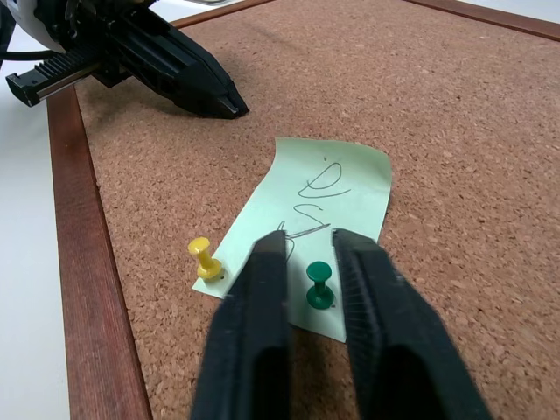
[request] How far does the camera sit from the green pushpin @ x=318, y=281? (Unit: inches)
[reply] 3.6 inches.
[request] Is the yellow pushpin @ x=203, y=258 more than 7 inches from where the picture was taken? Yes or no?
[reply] No.
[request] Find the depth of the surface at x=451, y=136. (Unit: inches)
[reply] The camera is 5.8 inches from the surface at x=451, y=136.
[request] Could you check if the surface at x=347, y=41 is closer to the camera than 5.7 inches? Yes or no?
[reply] No.
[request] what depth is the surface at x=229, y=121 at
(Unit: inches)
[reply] It's 7.0 inches away.
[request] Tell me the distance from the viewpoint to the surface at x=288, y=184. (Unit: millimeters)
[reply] About 138 millimeters.
